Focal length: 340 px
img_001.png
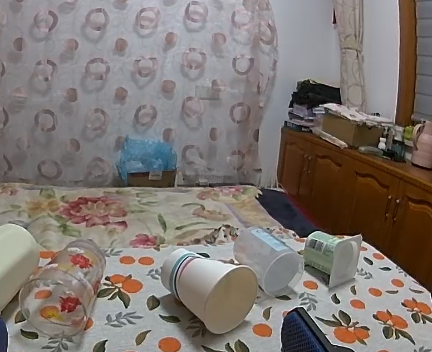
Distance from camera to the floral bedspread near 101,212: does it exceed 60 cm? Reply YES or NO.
YES
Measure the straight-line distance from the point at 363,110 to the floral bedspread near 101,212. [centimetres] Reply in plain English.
The distance from the point at 363,110 to the floral bedspread near 101,212 is 186 cm.
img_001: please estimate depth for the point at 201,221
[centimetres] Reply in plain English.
The point at 201,221 sits 126 cm from the camera.
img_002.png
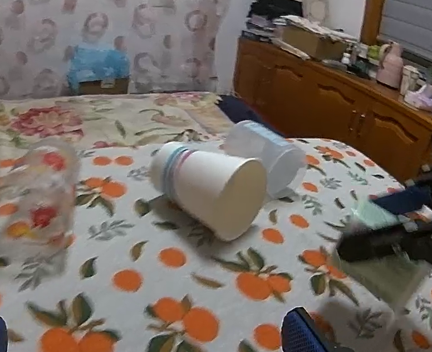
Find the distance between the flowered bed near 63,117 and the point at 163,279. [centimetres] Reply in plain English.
Measured in 3D, the distance from the flowered bed near 63,117 to the point at 163,279 is 111 cm.
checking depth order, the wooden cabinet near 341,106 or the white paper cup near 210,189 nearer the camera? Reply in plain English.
Between the white paper cup near 210,189 and the wooden cabinet near 341,106, the nearer to the camera turns out to be the white paper cup.
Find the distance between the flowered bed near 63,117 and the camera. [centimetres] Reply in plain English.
Looking through the camera, the flowered bed near 63,117 is about 116 cm away.
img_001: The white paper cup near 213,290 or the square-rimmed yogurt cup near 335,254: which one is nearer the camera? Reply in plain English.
Of the square-rimmed yogurt cup near 335,254 and the white paper cup near 213,290, the one nearer the lens is the white paper cup.
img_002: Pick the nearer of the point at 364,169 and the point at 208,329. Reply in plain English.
Of the point at 364,169 and the point at 208,329, the camera is closer to the point at 208,329.
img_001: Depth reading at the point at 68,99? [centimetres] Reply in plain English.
The point at 68,99 has a depth from the camera of 199 cm.
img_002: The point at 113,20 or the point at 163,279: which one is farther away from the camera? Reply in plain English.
Between the point at 113,20 and the point at 163,279, the greater distance from the camera belongs to the point at 113,20.
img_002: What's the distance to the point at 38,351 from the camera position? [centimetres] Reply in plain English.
The point at 38,351 appears at a camera distance of 16 cm.
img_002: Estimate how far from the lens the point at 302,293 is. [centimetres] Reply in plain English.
The distance from the camera to the point at 302,293 is 25 cm.
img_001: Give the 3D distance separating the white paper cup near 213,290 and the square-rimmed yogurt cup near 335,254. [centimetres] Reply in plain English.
As the crow flies, the white paper cup near 213,290 to the square-rimmed yogurt cup near 335,254 is 20 cm.
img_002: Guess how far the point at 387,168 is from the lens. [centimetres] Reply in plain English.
The point at 387,168 lies at roughly 142 cm from the camera.
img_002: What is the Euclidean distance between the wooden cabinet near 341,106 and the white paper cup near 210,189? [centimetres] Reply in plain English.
The distance of the wooden cabinet near 341,106 from the white paper cup near 210,189 is about 157 cm.
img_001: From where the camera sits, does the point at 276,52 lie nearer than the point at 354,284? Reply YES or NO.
NO
